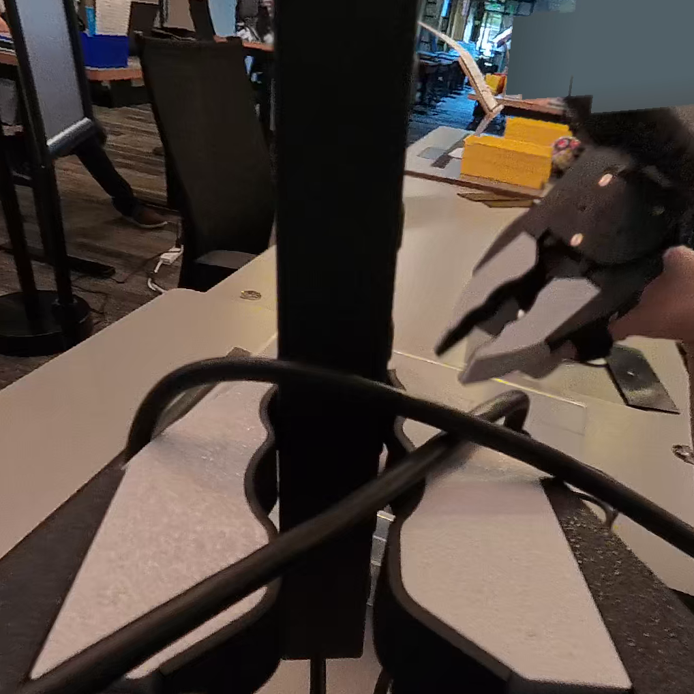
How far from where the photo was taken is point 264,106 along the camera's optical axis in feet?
14.71

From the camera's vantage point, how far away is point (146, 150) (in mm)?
4633

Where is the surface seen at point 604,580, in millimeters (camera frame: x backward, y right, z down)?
(-73, 35, 32)

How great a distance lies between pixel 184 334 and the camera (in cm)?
69.2

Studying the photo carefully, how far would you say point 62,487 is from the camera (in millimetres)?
437

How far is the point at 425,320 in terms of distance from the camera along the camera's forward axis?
874 mm

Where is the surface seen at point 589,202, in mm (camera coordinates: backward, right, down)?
(-341, 143, -82)

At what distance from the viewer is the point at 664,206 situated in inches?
12.39

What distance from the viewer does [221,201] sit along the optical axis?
1373 millimetres

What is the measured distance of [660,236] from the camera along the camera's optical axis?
30.8 cm

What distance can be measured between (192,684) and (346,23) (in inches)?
3.65

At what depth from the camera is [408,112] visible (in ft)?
0.30

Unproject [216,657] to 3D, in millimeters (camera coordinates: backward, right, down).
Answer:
(-62, -16, 38)
